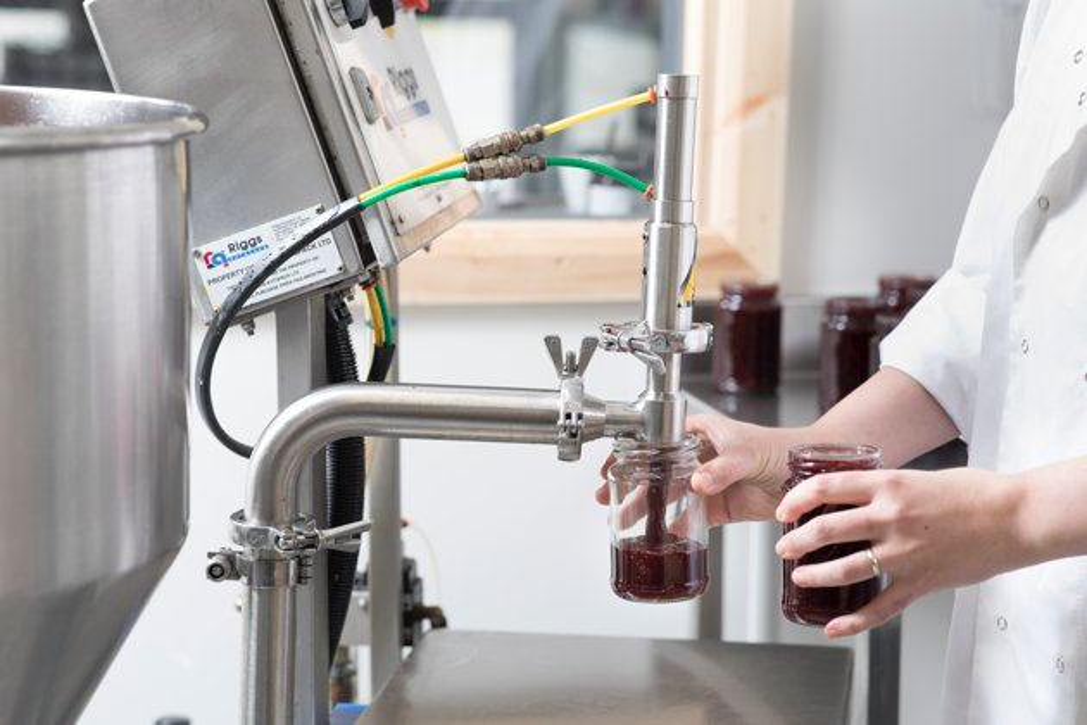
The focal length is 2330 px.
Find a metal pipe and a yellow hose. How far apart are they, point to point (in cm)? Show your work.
Metal pipe: pixel (382, 422), depth ~ 159.7 cm
Yellow hose: pixel (546, 132), depth ~ 161.6 cm
Gap across the image ~ 23.0 cm
Depth gap = 161.6 - 159.7 = 1.9 cm
Total distance = sqrt(gap across the image**2 + depth gap**2) = sqrt(23.0**2 + 1.9**2) = 23.1 cm
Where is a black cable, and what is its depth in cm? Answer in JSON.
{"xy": [342, 472], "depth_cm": 188.8}
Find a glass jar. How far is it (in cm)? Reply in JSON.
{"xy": [825, 596], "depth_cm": 161.6}
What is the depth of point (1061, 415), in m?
1.88
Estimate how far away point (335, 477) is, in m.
1.89
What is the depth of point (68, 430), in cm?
137.5
